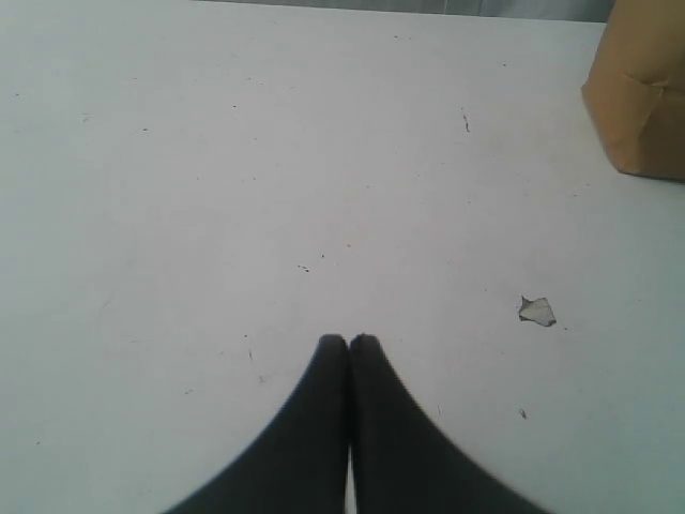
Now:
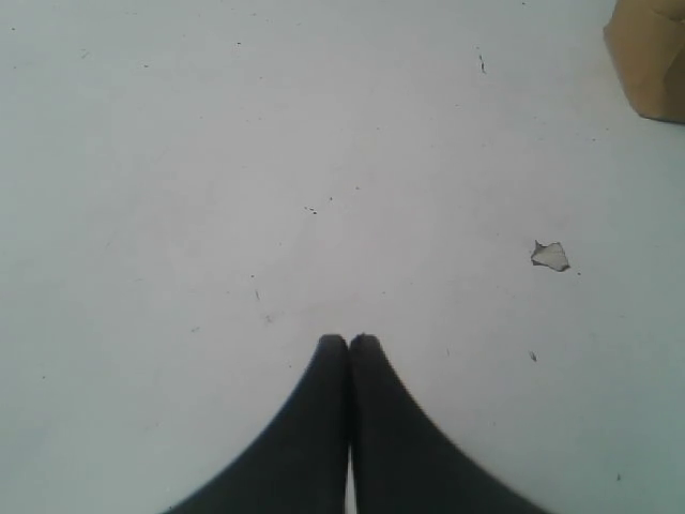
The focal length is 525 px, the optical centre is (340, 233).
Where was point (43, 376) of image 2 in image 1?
[37, 441]
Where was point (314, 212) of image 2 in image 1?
[306, 270]
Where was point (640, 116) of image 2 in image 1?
[619, 172]
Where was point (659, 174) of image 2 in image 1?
[640, 228]
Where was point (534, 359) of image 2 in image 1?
[524, 416]
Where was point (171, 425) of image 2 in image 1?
[164, 491]
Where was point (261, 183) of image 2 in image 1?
[255, 242]
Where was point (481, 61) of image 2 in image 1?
[465, 121]
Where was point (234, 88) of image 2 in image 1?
[230, 149]
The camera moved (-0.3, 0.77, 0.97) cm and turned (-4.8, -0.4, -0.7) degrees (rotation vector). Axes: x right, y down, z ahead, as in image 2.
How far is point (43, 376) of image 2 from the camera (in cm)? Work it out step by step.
Match in image 1: (37, 441)
Lens distortion: small
With the camera's turn undone = (37, 441) rotated by (4.8, 0.4, 0.7) degrees = (48, 387)
Shift in y = 387 - 376 = 11 px
Pixels from centre = 387 - 233 = 154 px
Depth = (focal length * move down - pixels from centre * move ahead) / shift = (525 * 0.77 - 154 * 0.97) / 11 = (404.25 - 149.38) / 11 = 254.87 / 11 = 23.2 cm
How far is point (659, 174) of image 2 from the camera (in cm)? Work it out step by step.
Match in image 1: (640, 228)
Lens distortion: small
With the camera's turn undone = (640, 228) rotated by (4.8, 0.4, 0.7) degrees = (646, 187)
Shift in x = 646 - 659 = -13 px
Pixels from centre = 646 - 340 = 306 px
Depth = (focal length * move right - pixels from centre * move ahead) / shift = (525 * (-0.3) - 306 * 0.97) / (-13) = (-157.5 - 296.82) / (-13) = -454.32 / (-13) = 34.9 cm
